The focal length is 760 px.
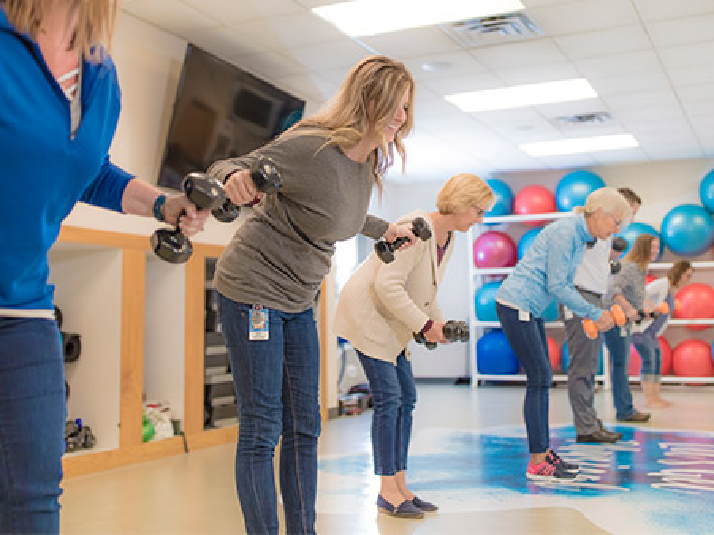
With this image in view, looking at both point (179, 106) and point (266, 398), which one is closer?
point (266, 398)

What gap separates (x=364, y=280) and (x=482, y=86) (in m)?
4.08

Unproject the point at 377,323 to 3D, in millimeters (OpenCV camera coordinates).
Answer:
(81, 221, 2998)

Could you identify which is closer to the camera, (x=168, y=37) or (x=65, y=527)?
(x=65, y=527)

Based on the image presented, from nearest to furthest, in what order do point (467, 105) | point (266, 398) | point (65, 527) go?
1. point (266, 398)
2. point (65, 527)
3. point (467, 105)

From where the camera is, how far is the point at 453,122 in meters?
7.81

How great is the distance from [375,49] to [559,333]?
5.60m

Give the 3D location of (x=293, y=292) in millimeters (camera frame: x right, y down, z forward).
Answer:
(-170, 66, 2039)

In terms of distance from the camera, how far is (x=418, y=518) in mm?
2986

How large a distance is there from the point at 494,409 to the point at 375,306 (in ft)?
14.1

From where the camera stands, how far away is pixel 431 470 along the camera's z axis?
13.1ft

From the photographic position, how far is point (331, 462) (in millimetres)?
4352

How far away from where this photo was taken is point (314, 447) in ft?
6.90

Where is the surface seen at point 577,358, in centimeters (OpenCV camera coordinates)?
(137, 57, 475)

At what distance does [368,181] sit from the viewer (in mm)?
2148

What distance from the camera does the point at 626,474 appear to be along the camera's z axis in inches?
148

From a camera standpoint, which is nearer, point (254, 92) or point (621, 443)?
point (621, 443)

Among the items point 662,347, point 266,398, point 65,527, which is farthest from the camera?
point 662,347

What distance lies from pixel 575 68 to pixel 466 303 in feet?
16.4

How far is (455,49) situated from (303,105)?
1.40 meters

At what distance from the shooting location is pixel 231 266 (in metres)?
2.01

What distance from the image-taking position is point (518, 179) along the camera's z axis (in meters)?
10.6

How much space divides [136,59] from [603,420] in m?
4.35
